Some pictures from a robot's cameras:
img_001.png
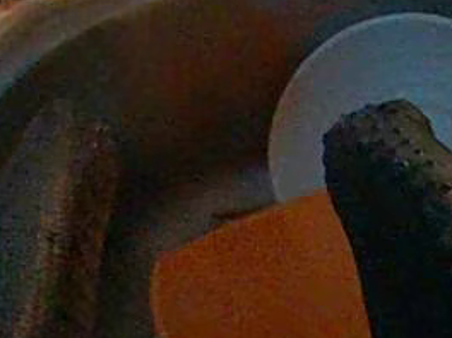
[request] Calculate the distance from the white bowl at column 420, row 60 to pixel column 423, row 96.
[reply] 0.023 m
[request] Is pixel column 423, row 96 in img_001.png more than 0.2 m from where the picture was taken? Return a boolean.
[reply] true
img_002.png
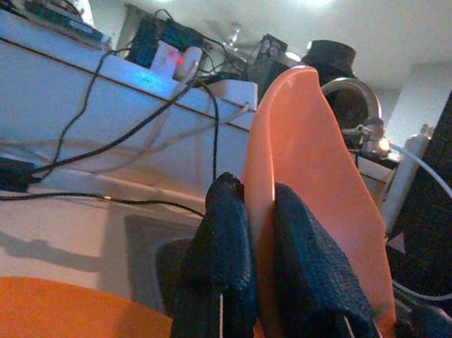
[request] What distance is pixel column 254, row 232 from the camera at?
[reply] 0.074 m
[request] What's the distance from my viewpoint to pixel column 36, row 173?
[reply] 0.453 m
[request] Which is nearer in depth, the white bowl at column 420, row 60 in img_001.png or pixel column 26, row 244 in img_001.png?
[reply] pixel column 26, row 244 in img_001.png
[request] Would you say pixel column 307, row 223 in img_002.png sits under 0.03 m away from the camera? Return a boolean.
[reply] false
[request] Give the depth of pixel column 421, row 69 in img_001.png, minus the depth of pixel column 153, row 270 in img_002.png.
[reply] 0.077 m
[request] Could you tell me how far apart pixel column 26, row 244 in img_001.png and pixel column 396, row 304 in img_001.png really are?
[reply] 0.044 m
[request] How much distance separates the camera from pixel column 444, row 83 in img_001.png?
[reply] 0.430 m
